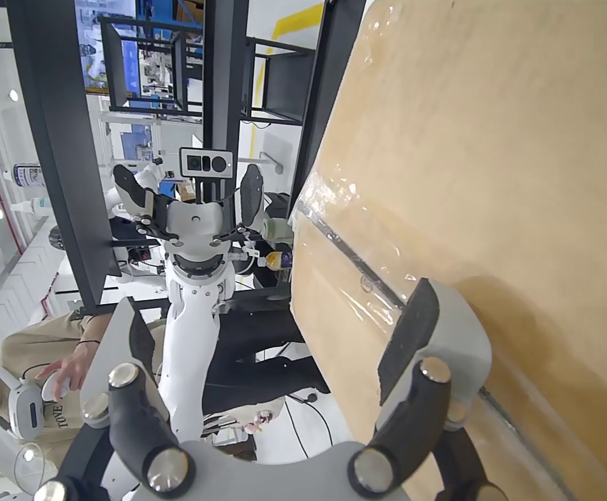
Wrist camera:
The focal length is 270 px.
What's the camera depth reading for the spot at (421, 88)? Approximately 12.5 centimetres.
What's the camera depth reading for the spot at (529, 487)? Approximately 8.6 centimetres.
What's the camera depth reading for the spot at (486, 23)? Approximately 9.8 centimetres.
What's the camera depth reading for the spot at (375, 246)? Approximately 15.4 centimetres.
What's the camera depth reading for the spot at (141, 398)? Approximately 6.6 centimetres.
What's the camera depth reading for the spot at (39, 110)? Approximately 39.9 centimetres.
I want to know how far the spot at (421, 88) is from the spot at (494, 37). Approximately 3.2 centimetres.
